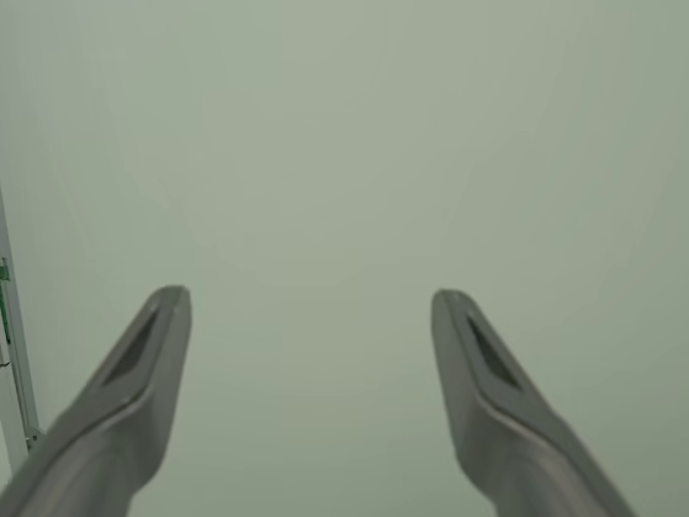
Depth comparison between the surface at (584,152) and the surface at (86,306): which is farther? The surface at (86,306).
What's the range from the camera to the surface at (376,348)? Approx. 0.716 m.
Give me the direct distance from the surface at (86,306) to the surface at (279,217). Approx. 0.315 m.
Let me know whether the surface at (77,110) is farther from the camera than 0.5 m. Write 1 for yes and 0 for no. 1
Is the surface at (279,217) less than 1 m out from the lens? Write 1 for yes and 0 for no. 1
